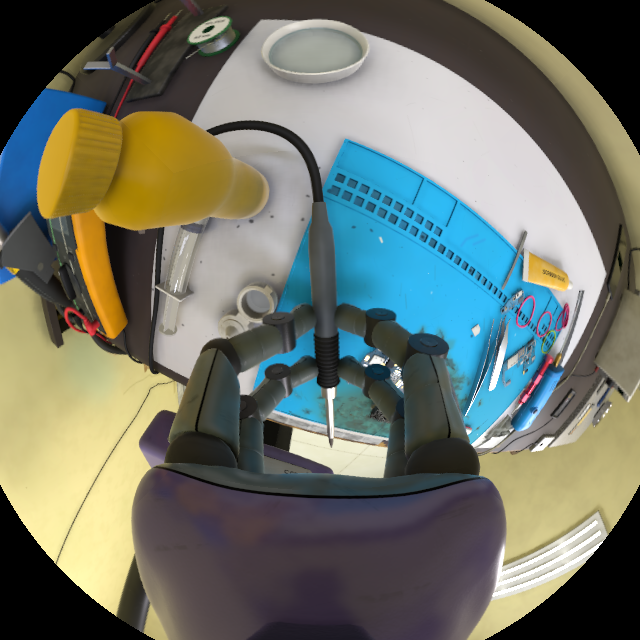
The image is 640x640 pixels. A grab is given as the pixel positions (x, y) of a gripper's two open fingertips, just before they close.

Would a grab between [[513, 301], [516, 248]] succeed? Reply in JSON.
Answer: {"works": false, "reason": "slips"}

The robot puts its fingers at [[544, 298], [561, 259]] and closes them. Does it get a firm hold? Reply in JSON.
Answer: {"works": true}

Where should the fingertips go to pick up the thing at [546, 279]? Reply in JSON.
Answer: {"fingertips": [[539, 293], [547, 251]]}

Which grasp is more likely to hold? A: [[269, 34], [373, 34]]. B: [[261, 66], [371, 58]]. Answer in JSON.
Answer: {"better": "B", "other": "slips"}

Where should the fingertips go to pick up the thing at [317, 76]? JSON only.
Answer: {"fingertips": [[261, 63], [370, 56]]}

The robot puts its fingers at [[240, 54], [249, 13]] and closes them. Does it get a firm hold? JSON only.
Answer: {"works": false, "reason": "slips"}

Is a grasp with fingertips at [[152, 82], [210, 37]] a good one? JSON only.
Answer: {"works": false, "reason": "finger_hits_object"}

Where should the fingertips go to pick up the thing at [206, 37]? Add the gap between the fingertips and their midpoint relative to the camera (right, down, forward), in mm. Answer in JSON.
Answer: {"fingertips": [[187, 57], [247, 24]], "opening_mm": 65, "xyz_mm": [-97, -263, 55]}

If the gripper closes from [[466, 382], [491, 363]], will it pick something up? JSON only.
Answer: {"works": false, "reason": "slips"}

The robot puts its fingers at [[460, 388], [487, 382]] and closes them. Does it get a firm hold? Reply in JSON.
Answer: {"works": true}

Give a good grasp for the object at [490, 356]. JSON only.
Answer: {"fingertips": [[468, 375], [488, 371]]}

